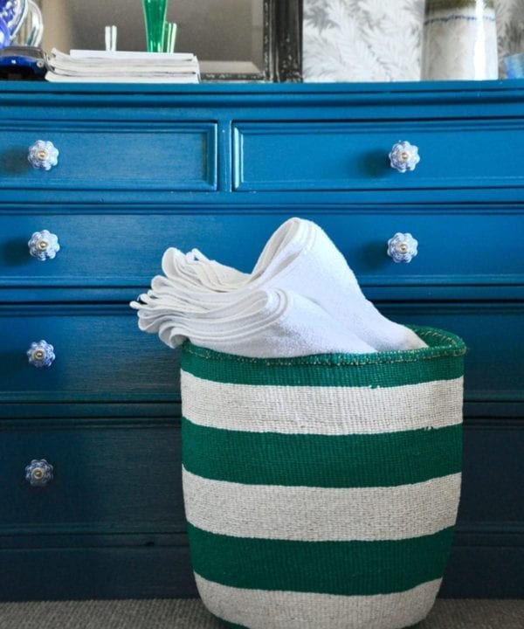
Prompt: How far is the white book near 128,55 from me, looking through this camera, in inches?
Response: 82.7 in.

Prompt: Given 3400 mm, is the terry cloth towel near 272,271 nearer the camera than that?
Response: Yes.

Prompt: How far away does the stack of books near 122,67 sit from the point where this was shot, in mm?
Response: 2101 mm.

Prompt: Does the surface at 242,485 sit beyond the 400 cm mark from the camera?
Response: No.

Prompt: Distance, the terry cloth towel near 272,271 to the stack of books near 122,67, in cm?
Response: 52.2 cm.

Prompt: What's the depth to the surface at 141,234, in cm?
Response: 210.2 cm.

